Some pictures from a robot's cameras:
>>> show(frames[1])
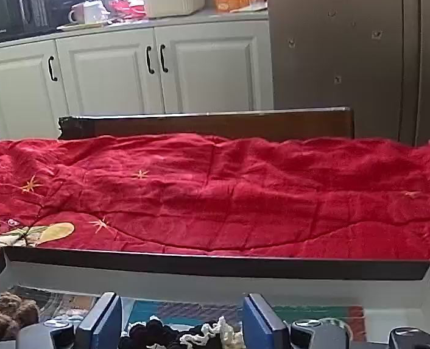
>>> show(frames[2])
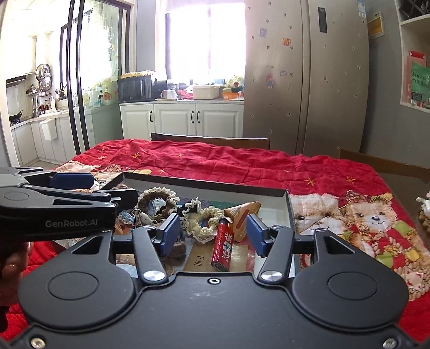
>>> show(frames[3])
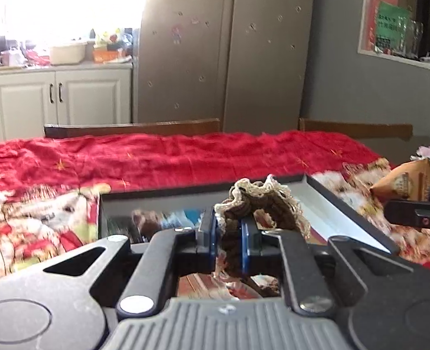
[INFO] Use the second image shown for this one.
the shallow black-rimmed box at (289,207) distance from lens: 28.4 cm
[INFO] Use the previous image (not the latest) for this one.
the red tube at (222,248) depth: 22.9 cm
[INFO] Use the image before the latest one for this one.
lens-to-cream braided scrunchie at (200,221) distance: 27.8 cm
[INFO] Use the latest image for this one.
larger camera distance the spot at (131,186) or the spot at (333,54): The spot at (333,54)
